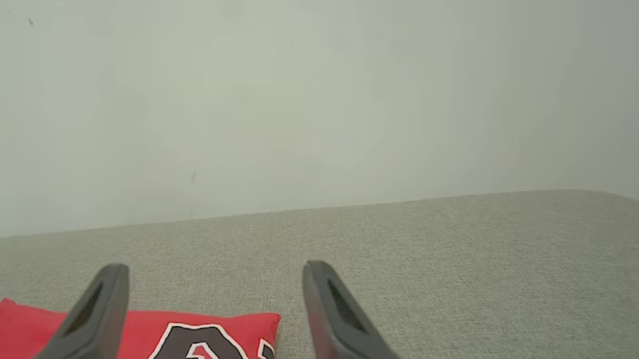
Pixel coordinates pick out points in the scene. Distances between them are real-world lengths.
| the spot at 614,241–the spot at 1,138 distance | 773 millimeters. |
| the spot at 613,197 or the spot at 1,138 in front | The spot at 613,197. |
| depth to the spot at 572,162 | 703 millimeters. |
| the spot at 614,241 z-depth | 403 millimeters. |
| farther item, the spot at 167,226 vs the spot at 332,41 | The spot at 332,41. |
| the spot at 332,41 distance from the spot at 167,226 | 332 millimeters. |
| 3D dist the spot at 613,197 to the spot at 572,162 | 188 millimeters. |
